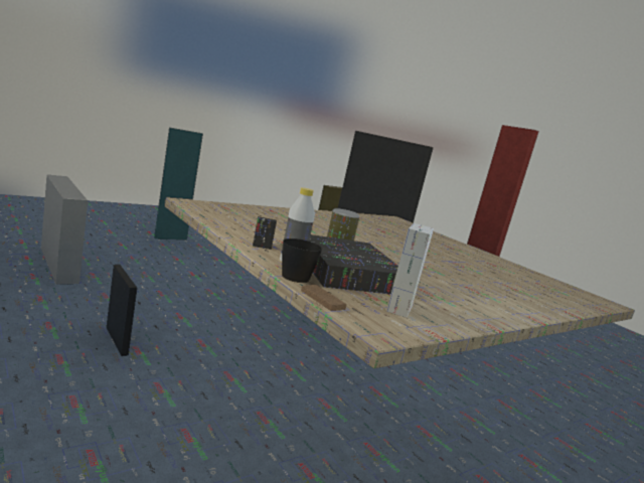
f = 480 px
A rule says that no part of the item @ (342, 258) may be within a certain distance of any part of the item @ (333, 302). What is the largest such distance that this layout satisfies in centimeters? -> 3
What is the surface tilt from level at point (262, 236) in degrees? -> 90
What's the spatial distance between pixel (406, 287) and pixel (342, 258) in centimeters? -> 19
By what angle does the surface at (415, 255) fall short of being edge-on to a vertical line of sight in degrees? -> 0
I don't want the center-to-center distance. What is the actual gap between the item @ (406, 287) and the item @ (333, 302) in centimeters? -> 9
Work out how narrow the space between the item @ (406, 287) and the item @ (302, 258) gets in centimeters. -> 16
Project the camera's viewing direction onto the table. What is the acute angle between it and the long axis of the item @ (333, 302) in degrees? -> 42
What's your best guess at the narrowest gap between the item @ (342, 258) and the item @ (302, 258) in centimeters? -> 1
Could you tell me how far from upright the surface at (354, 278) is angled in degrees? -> 0
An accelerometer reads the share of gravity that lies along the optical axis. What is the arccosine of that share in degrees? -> 77
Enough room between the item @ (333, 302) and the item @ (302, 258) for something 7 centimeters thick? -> no
